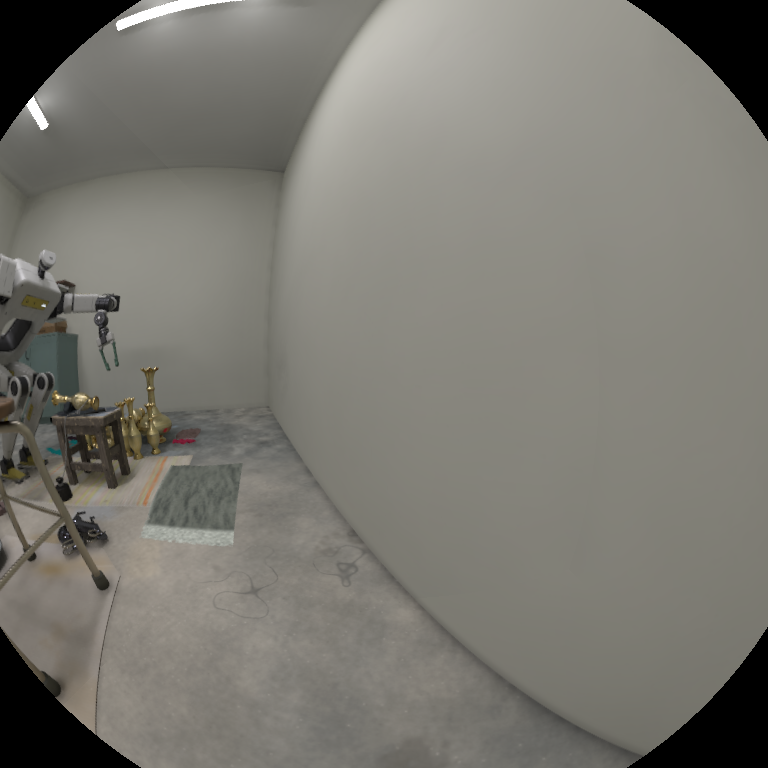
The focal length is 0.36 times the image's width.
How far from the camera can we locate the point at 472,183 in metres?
0.30

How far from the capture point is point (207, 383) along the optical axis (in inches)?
87.85

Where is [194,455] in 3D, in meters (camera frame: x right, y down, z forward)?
(-0.992, 0.374, 1.163)

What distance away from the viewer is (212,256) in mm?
2096

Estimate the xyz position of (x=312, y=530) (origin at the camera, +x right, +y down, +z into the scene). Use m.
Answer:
(-0.211, 0.433, 0.711)

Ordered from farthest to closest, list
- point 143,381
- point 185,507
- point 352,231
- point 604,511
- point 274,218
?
point 274,218
point 143,381
point 185,507
point 352,231
point 604,511

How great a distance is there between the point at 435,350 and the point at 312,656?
1.883 feet

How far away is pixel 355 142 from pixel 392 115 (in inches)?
9.47

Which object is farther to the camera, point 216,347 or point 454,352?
point 216,347

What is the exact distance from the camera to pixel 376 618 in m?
0.41

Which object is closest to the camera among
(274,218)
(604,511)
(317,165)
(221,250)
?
(604,511)

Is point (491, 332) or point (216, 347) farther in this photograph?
point (216, 347)

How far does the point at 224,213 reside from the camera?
2068 millimetres

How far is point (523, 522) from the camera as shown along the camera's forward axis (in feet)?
0.87

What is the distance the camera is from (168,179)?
1.65 metres

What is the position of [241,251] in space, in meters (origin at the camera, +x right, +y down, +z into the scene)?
(-1.409, -1.310, 2.236)

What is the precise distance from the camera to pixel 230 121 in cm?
129.8

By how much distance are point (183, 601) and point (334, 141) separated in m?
1.56

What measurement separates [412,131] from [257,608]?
103.4 centimetres

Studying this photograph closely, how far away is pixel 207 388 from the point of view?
7.333ft

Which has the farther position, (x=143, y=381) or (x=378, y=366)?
(x=143, y=381)

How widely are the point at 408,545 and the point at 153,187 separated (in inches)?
140.84

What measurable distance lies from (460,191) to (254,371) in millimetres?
2547
